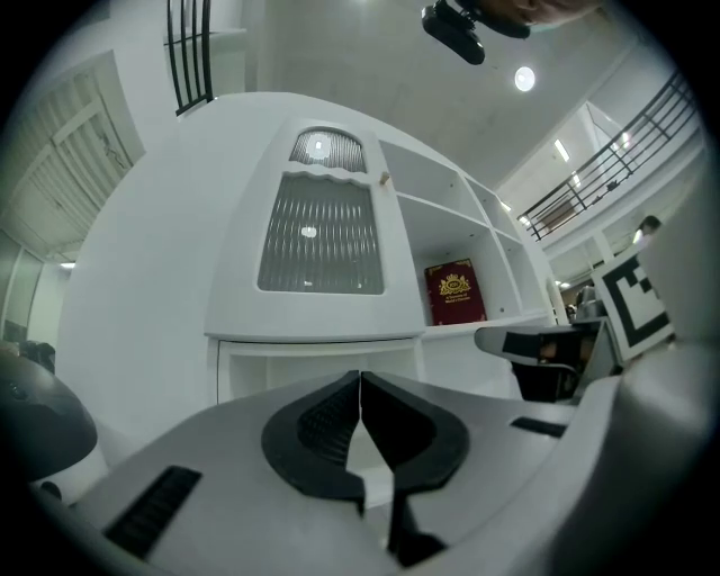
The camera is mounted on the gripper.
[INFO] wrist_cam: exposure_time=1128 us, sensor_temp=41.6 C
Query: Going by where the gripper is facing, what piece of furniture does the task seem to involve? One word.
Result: Cabinet
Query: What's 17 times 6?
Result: 17 times 6 is 102.
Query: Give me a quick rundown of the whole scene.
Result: A fisheye wrist view shows a black-fingered gripper in front of a white cabinet with a fluted-pane door and open shelves. A dark red book-like item with gold decoration stands on one of the shelves. Black railings and ceiling lights are visible in the room behind.
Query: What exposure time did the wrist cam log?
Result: The logged exposure time was 1128 us.
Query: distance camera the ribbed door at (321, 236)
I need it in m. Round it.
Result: 0.26
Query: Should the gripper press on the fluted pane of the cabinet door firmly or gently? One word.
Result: Gently
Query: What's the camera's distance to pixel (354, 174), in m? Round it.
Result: 0.33
